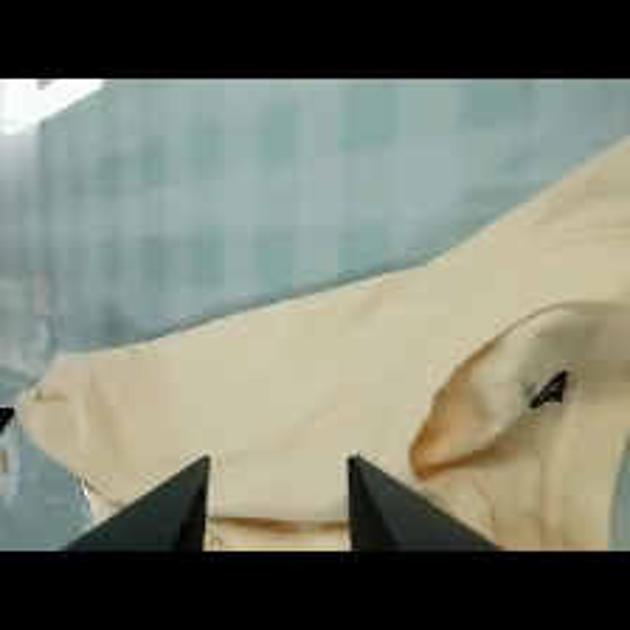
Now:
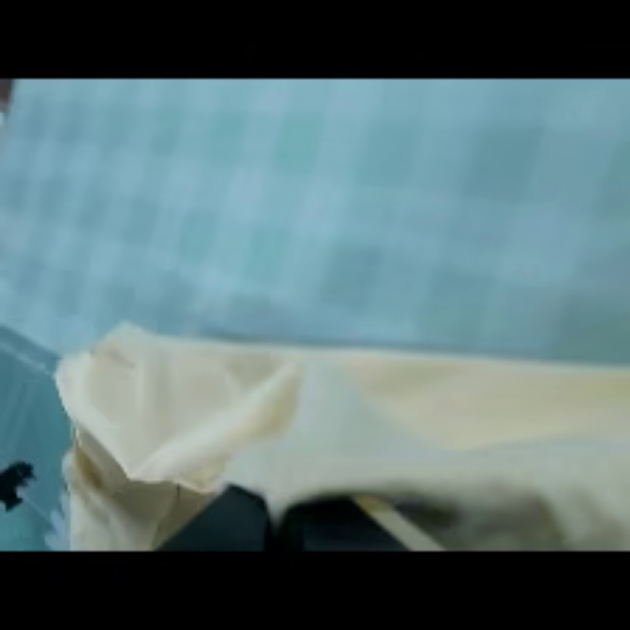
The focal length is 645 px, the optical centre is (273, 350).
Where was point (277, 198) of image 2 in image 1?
[145, 205]
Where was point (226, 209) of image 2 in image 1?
[118, 225]
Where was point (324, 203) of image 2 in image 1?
[175, 199]
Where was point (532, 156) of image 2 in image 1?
[289, 111]
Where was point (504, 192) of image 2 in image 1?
[280, 149]
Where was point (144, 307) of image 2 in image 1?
[92, 327]
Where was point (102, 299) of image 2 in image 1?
[65, 329]
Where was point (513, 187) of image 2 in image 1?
[284, 142]
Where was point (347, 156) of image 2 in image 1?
[177, 152]
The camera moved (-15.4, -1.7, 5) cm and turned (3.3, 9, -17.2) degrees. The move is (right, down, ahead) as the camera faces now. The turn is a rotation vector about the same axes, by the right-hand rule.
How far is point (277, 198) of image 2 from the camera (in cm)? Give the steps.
Same point in image 1: (145, 205)
Lens distortion: small
Without the rotation = (145, 205) rotated by (-3.3, -9, 17.2) degrees = (85, 191)
Shift in x = 85 − 277 = -192 px
Pixels from centre = 85 − 273 = -188 px
Depth = (focal length × move right − pixels from centre × move ahead) / shift = (645 × (-15.4) − (-188) × 5) / (-192) = (-9933 − (-940)) / (-192) = -8993 / (-192) = 46.8 cm
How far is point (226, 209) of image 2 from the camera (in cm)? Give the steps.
Same point in image 1: (118, 225)
Lens distortion: small
Without the rotation = (118, 225) rotated by (-3.3, -9, 17.2) degrees = (51, 201)
Shift in x = 51 − 226 = -175 px
Pixels from centre = 51 − 273 = -222 px
Depth = (focal length × move right − pixels from centre × move ahead) / shift = (645 × (-15.4) − (-222) × 5) / (-175) = (-9933 − (-1110)) / (-175) = -8823 / (-175) = 50.4 cm
